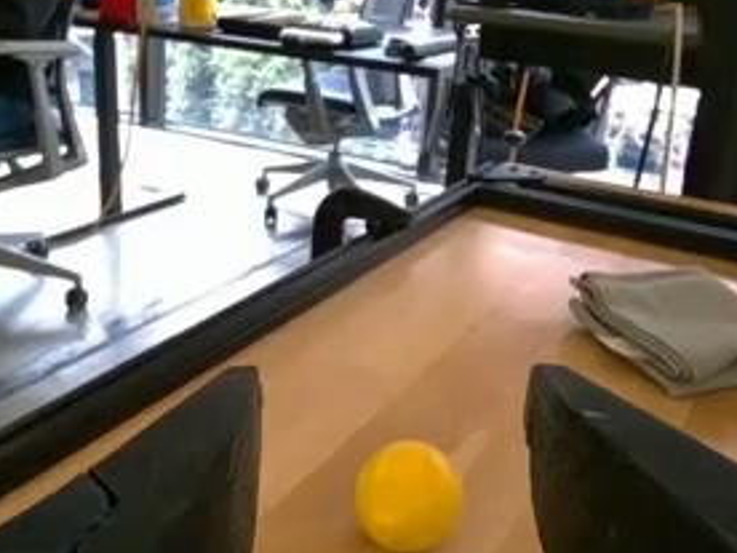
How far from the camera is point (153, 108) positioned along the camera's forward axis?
3.646 metres

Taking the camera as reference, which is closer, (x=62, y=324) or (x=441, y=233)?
(x=441, y=233)

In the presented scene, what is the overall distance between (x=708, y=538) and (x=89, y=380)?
0.404m

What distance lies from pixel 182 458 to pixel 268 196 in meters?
3.189

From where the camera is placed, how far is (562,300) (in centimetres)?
63.2

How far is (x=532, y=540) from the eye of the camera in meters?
0.379

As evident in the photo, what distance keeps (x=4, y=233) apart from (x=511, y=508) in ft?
8.299

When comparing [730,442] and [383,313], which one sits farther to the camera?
[383,313]

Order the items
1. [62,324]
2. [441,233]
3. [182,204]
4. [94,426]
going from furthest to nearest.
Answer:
[182,204] > [62,324] > [441,233] > [94,426]

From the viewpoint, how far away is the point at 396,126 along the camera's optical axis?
3.021m

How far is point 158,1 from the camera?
2247 millimetres

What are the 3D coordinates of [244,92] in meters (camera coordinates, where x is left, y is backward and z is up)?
(0.514, -3.515, 0.757)

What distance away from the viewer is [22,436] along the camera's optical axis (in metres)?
0.389

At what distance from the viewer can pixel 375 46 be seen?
2.100m

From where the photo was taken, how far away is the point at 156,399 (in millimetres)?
456

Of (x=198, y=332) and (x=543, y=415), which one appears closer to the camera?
(x=543, y=415)

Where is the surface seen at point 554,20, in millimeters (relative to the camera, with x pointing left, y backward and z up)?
(-227, -1074, 317)

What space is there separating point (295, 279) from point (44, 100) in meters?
1.589

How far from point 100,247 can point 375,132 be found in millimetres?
989

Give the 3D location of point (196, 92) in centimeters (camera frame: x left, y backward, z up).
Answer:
(72.5, -357.0, 77.2)

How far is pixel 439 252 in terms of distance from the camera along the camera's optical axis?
70.1 cm

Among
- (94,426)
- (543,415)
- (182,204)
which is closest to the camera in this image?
(543,415)

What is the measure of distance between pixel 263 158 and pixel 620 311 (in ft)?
10.227
